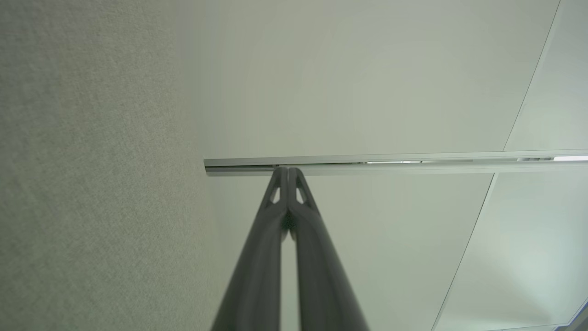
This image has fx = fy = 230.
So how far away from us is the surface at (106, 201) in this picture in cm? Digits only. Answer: 18.6
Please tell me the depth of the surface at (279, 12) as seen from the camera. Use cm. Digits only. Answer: 56.6
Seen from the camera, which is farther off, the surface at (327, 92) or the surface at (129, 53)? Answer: surface at (327, 92)
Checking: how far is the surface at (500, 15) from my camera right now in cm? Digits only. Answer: 56.8
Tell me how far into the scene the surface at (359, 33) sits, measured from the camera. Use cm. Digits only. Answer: 58.7
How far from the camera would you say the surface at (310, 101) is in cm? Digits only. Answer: 66.4
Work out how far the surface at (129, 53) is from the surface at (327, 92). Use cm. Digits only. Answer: 51.0
